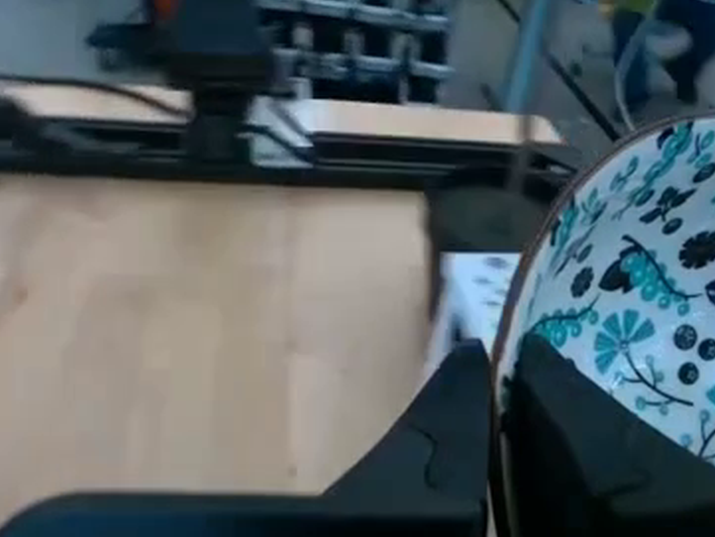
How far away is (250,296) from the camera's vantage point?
49.6 cm

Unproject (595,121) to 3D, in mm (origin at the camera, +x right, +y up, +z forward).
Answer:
(1088, 670, 2805)

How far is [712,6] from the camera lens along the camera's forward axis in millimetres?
2531

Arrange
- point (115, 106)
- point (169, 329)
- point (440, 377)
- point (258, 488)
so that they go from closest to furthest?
point (440, 377) < point (258, 488) < point (169, 329) < point (115, 106)

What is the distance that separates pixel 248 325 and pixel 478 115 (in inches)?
17.53

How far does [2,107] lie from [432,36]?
73.81 inches

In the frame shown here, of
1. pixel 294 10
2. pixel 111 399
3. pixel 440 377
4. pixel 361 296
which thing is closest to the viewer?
pixel 440 377

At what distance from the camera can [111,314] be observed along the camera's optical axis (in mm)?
469

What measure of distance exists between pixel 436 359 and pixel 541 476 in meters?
0.296

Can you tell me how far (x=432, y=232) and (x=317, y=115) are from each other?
35.1 cm

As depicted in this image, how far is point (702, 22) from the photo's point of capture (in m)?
2.585

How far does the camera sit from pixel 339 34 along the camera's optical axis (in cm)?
217.3

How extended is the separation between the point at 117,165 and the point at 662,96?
9.596ft

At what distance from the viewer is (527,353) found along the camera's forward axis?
9.5 centimetres

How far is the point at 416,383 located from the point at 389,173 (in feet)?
0.822

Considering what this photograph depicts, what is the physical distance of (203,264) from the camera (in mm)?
520

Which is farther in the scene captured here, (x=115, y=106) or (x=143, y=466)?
(x=115, y=106)

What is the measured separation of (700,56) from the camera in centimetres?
271.7

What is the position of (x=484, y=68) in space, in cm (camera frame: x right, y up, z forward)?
(61.9, 97.0, 302.9)

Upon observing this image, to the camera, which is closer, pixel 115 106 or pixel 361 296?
pixel 361 296

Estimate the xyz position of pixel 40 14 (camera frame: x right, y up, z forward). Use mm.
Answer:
(-1433, 1158, 3037)

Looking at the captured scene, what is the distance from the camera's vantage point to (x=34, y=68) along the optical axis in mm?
2609

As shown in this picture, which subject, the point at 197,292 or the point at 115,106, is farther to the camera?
the point at 115,106
